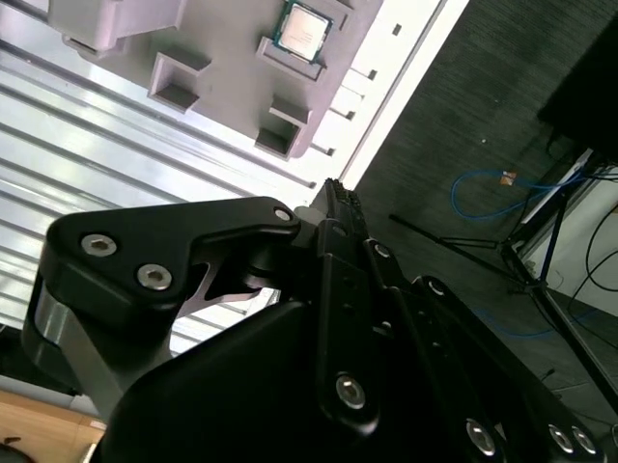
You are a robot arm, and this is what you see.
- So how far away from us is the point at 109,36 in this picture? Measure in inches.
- 7.7 inches, roughly.
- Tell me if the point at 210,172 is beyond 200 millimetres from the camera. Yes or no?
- Yes
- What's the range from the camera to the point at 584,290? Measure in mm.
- The camera is 1363 millimetres from the point at 584,290.
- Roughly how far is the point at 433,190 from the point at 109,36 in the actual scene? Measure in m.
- approx 1.258 metres
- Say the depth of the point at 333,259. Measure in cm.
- Depth: 9.9 centimetres.
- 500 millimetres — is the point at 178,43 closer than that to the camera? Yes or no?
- Yes
